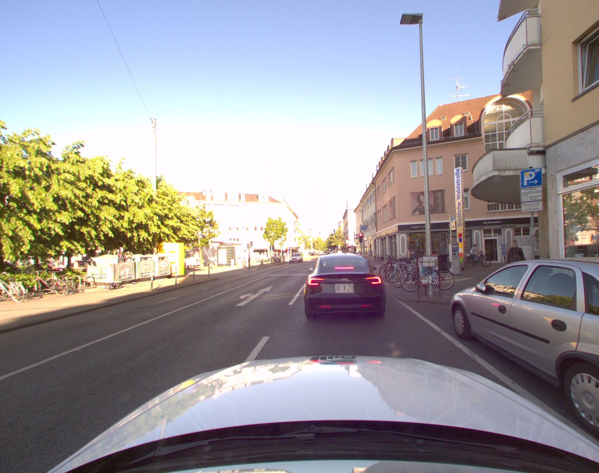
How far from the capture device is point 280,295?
9.92 meters

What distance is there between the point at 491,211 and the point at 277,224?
30.4 meters

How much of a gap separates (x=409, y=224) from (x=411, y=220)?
40 cm

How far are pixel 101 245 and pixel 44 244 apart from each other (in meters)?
2.50

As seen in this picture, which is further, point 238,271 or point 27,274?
point 238,271

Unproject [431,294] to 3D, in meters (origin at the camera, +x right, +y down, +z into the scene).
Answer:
(4.04, 1.72, 8.04)

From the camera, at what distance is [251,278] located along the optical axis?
18.4 meters

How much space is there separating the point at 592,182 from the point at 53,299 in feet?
59.0

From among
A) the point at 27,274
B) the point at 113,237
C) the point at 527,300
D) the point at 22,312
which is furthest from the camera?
the point at 113,237

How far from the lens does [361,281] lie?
566 centimetres

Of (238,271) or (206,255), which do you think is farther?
(206,255)

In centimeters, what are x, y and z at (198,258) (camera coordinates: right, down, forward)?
(-1243, 286, 3707)

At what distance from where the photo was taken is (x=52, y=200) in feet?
42.9

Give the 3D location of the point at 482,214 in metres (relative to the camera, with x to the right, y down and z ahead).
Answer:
(16.14, -1.95, 23.21)

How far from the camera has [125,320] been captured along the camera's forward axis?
295 inches

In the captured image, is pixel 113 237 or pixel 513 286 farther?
pixel 113 237

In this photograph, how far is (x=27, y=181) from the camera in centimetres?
1295

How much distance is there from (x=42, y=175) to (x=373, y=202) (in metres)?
35.3

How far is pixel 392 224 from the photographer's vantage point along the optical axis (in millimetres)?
29197

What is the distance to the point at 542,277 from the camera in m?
2.77

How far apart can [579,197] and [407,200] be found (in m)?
19.1

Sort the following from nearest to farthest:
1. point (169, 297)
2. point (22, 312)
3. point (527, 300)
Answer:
1. point (527, 300)
2. point (22, 312)
3. point (169, 297)

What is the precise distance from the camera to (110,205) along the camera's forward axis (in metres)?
16.7
